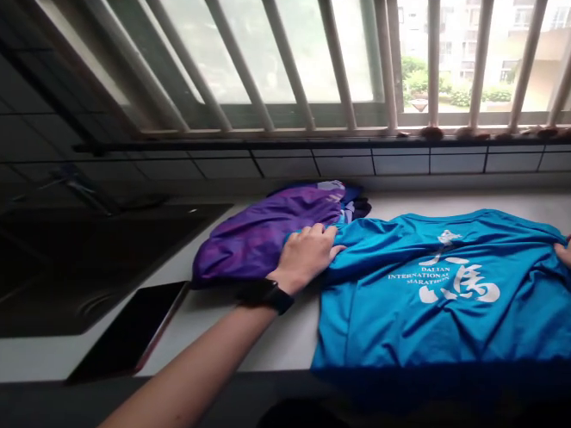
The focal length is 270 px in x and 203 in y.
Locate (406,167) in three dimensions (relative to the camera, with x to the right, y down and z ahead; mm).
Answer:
(289, -160, 668)

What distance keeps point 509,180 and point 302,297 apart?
2.059 ft

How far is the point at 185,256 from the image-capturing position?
70.0 cm

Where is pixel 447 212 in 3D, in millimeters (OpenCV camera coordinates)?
(352, 2, 563)

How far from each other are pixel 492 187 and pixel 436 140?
26.3 cm

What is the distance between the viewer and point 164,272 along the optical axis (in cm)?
68.4

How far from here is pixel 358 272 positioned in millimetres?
480

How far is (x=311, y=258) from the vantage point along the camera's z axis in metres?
0.437

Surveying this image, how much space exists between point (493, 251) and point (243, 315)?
40.6cm

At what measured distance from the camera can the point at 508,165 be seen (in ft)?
1.785

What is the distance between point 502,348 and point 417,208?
412 mm

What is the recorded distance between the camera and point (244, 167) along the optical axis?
85.9 centimetres

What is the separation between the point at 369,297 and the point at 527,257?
293 millimetres

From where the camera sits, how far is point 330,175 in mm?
770

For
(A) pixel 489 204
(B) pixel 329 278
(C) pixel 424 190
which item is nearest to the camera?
(B) pixel 329 278

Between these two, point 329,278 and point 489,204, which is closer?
point 329,278

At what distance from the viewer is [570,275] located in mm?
298

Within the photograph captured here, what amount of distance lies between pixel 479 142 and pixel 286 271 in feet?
1.816

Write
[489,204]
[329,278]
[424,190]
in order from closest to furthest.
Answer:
1. [329,278]
2. [489,204]
3. [424,190]

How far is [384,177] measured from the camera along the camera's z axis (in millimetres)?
715

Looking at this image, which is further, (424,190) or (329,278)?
(424,190)

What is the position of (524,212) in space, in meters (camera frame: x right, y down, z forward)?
(0.533, 0.005, 0.492)
